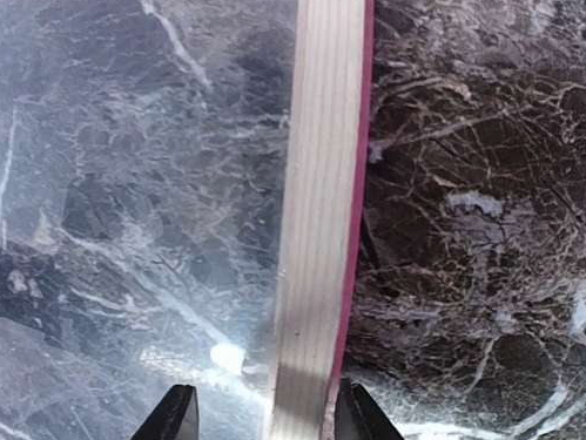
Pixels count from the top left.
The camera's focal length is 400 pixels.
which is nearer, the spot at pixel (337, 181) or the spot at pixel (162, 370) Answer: The nearer one is the spot at pixel (337, 181).
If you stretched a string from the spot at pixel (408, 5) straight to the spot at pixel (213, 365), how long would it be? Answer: That's roughly 5.1 inches.
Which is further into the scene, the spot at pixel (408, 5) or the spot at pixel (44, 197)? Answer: The spot at pixel (44, 197), I'd say.
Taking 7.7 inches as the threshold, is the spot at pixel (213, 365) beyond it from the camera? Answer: Nope.
